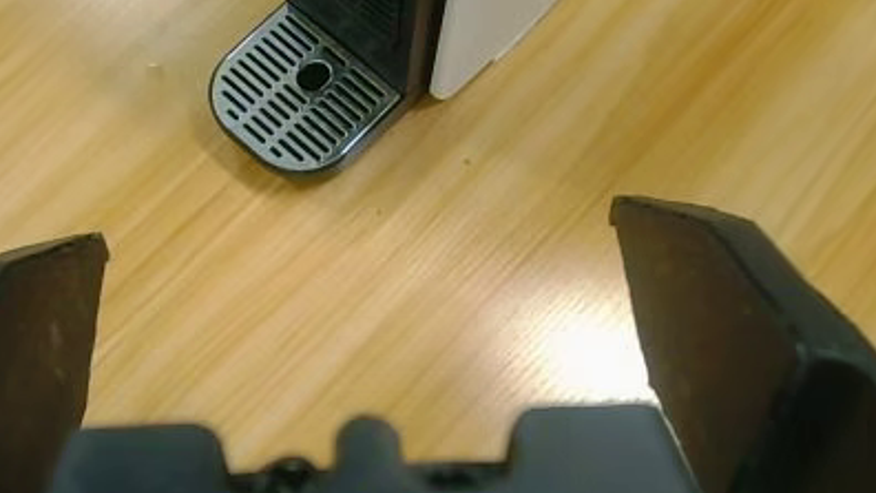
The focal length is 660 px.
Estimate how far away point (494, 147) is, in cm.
35.7
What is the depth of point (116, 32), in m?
0.373
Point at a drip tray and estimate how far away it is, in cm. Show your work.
Pixel: (295, 98)
Endpoints: (235, 50), (358, 149)
Size in the image = √((358 - 235)² + (149 - 50)²) = 158 px
True size ≈ 8.3 cm
Depth = focal length · true size / size in the image = 660 · 8.3 / 158 = 34.7 cm
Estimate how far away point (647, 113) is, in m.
0.363
